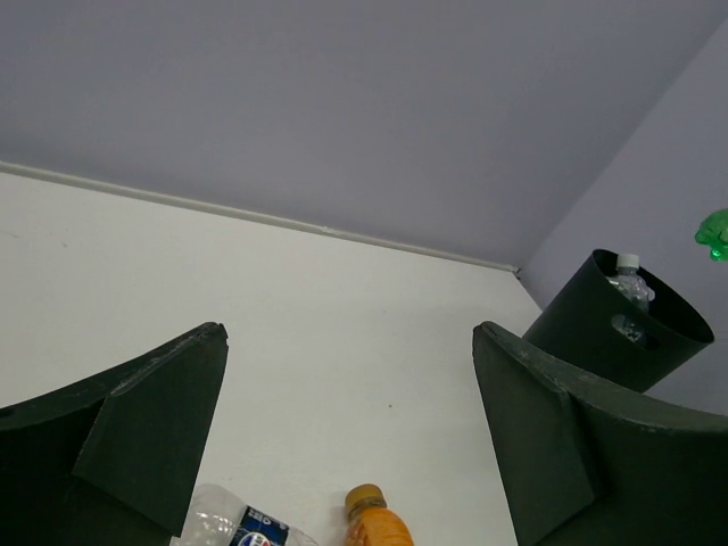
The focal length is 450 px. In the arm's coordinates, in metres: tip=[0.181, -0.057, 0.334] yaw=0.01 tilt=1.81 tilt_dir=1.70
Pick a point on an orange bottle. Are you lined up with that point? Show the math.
Orange bottle: pixel (381, 521)
Spot straight below the gripper: below the picture
Gap right in the picture ~ 0.150 m
Gap up in the picture ~ 0.091 m
Picture right, in the arm's axes = (cos(yaw), sin(yaw)) = (cos(0.01), sin(0.01)) = (1.000, 0.010)
Picture up, in the arm's axes = (-sin(yaw), cos(yaw)) = (-0.010, 1.000)
Move = gap right * picture right + gap up * picture up = 0.150 * (1.000, 0.010) + 0.091 * (-0.010, 1.000) = (0.149, 0.092) m
Goal = tip + move = (0.181, -0.057) + (0.149, 0.092) = (0.330, 0.035) m
Distance to move = sqrt(0.149**2 + 0.092**2) = 0.175 m
Lined up (within 0.02 m)? 0.175 >= 0.02, so no
